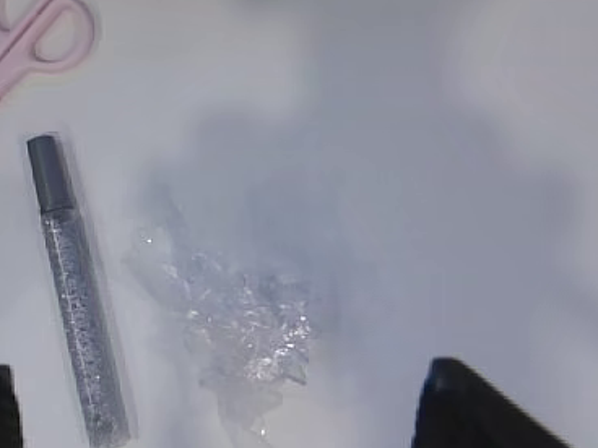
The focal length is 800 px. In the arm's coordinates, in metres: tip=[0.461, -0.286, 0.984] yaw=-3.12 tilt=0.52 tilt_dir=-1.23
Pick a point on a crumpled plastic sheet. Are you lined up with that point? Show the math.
Crumpled plastic sheet: pixel (234, 322)
Going straight down, the gripper lands at: (293, 311)
Gap right in the image ≈ -0.024 m
Gap up in the image ≈ -0.004 m
Image right, in the arm's axes = (cos(yaw), sin(yaw)) = (cos(-3.12), sin(-3.12)) = (-1.000, -0.022)
Image up, in the arm's axes = (-sin(yaw), cos(yaw)) = (0.022, -1.000)
Move = gap right × image right + gap up × image up = -0.024 × (-1.000, -0.022) + (-0.004) × (0.022, -1.000) = (0.024, 0.005) m
New position = tip + move = (0.461, -0.286) + (0.024, 0.005) = (0.485, -0.281) m
Distance to move = √(0.024² + 0.005²) = 0.025 m
Lined up (within 0.02 m)? 0.025 ≥ 0.02, so no
